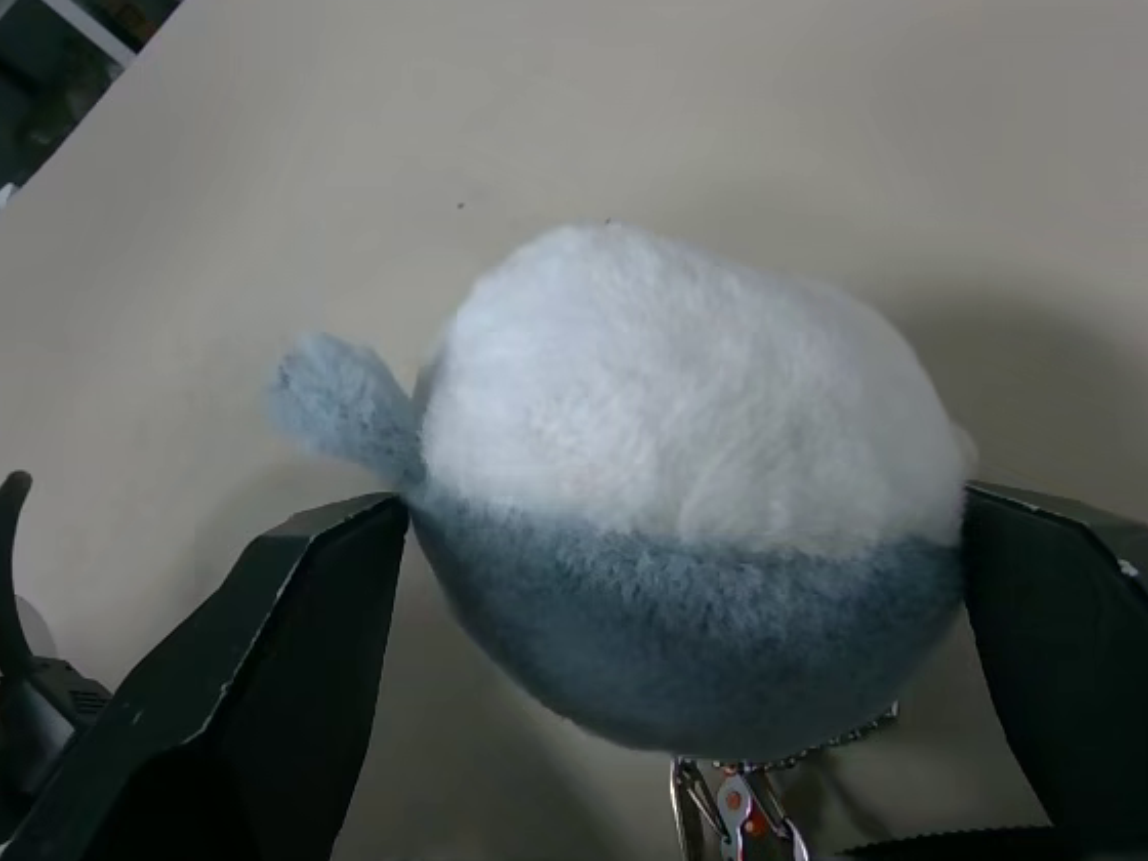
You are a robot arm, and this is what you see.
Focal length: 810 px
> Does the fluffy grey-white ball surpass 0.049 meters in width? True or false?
true
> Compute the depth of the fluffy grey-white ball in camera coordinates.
around 0.083 meters
